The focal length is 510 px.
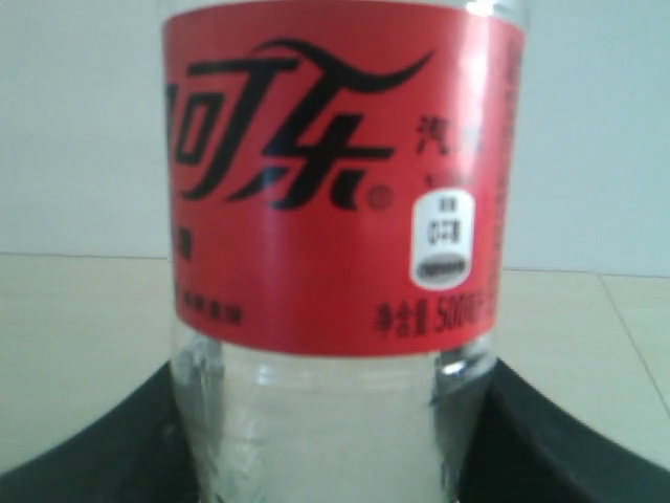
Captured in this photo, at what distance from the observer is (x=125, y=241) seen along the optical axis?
58.0cm

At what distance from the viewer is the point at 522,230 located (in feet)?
2.00

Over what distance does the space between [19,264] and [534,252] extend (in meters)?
0.60

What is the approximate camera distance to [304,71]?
65 millimetres

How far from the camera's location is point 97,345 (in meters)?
0.53

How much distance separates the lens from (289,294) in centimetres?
7.1

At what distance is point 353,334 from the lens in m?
0.07

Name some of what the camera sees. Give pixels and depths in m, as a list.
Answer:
- red label (335, 178): 0.067 m

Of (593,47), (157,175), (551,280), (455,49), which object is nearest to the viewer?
(455,49)

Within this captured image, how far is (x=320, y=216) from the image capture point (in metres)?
0.07

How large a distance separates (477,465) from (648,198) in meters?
0.61

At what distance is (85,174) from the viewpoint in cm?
50.1

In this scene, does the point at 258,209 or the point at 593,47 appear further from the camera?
the point at 593,47

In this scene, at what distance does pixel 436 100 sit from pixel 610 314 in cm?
64.1

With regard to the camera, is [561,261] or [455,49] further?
[561,261]

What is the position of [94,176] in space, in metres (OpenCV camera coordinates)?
(-0.230, -0.051, 0.502)

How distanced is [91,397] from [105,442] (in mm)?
483

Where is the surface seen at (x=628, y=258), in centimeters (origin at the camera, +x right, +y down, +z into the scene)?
(37.4, 3.6, 65.9)
